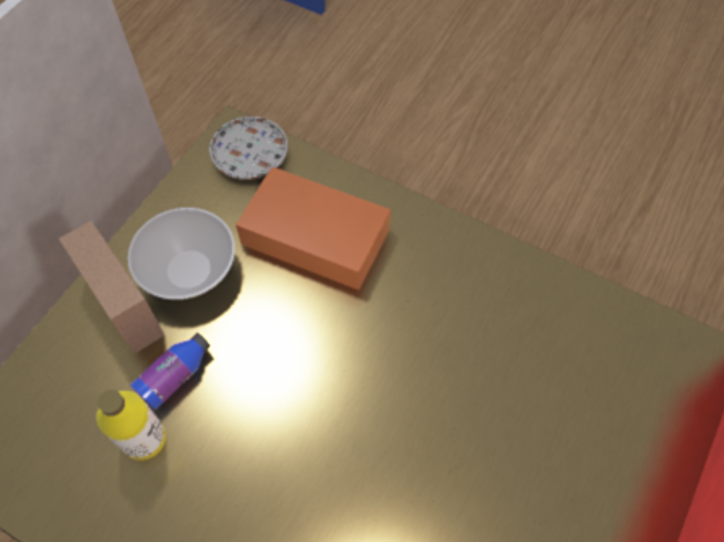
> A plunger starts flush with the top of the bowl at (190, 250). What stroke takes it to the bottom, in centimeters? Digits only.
5.3
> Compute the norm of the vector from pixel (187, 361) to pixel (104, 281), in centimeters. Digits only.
15.8
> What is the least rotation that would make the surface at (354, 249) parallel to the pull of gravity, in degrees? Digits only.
90
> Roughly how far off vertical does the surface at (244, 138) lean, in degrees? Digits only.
90
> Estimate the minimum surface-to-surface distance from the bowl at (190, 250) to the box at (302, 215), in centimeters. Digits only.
1.1
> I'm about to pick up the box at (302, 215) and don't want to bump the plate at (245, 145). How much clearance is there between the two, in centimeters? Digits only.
2.2
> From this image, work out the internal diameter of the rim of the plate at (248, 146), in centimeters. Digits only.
12.7
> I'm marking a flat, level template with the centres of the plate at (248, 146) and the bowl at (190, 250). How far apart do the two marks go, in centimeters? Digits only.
24.8
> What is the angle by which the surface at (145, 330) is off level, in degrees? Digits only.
90
